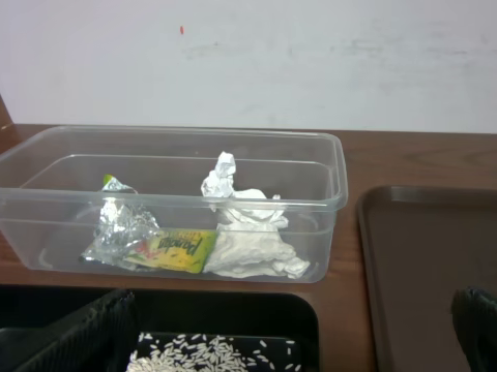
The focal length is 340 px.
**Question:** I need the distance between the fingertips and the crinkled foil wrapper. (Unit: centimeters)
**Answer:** 22.1 cm

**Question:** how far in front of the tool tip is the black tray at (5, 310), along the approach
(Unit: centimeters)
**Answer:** 11.9 cm

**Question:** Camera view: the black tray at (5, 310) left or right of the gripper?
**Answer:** left

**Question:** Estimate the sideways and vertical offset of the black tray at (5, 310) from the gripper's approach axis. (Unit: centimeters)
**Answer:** left: 22.4 cm and down: 12.9 cm

